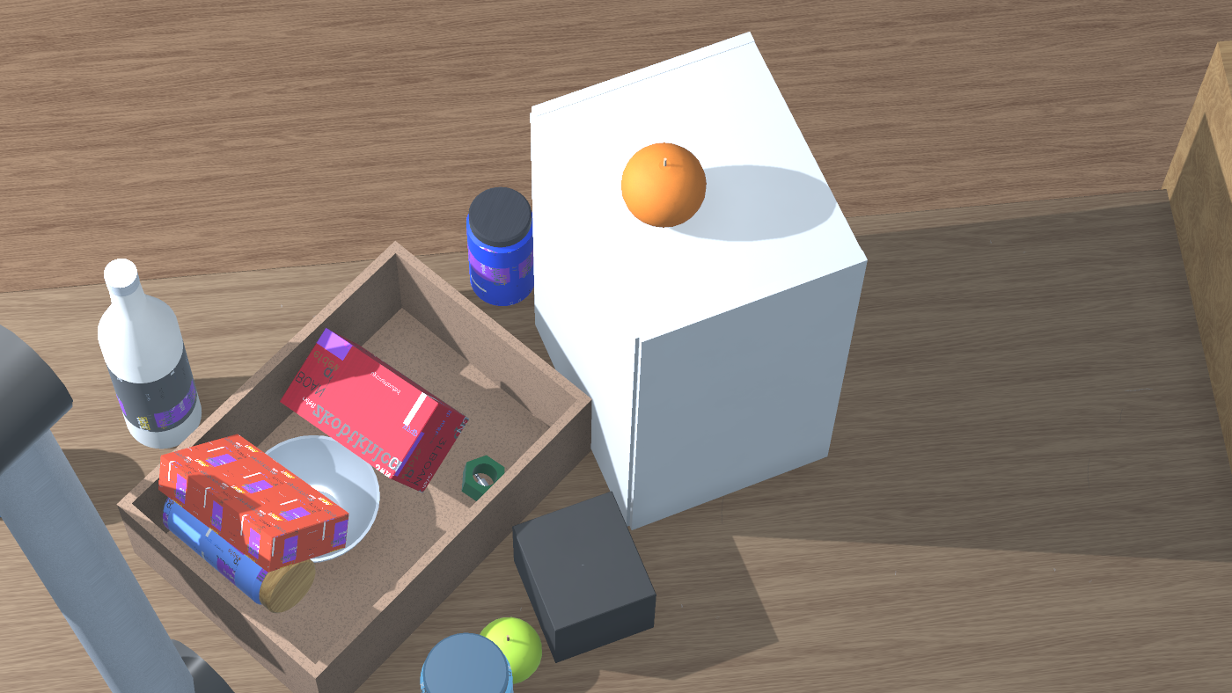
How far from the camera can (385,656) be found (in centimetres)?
265.7

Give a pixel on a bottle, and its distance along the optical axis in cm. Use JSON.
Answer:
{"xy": [147, 361], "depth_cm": 259.3}

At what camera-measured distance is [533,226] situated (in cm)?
264.1

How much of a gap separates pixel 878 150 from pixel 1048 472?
120.1 cm

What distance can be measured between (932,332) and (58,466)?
1.014m

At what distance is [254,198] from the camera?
384.4 centimetres

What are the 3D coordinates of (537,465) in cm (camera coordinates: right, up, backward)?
(-7.6, -11.4, -265.6)

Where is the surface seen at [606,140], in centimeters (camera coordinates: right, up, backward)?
(-0.8, 18.3, -244.9)

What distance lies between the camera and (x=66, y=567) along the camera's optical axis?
2.250 m

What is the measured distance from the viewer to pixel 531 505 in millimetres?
2722

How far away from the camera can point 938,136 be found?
12.815ft

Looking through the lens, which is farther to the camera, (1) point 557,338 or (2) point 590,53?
(2) point 590,53

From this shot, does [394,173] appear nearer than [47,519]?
No

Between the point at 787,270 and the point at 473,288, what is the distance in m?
0.532

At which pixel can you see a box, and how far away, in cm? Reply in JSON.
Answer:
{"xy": [583, 576], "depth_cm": 261.2}

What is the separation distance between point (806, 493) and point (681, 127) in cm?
46.9

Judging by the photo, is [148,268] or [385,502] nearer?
[385,502]

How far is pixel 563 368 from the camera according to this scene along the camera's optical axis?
2.759 m

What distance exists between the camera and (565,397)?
105.42 inches
